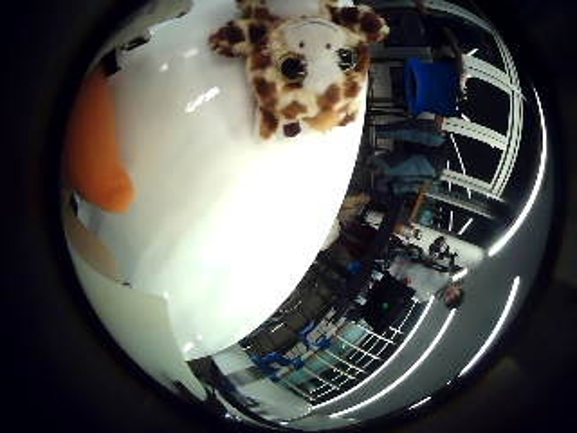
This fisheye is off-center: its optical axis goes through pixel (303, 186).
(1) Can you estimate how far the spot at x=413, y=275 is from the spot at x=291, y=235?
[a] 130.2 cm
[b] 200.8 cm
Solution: [a]
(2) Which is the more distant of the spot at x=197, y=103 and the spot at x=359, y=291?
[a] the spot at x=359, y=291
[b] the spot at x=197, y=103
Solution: [a]
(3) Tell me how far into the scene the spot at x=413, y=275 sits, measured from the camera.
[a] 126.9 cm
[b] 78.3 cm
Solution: [b]
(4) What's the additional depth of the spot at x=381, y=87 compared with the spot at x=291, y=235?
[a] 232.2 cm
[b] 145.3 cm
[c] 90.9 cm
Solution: [b]
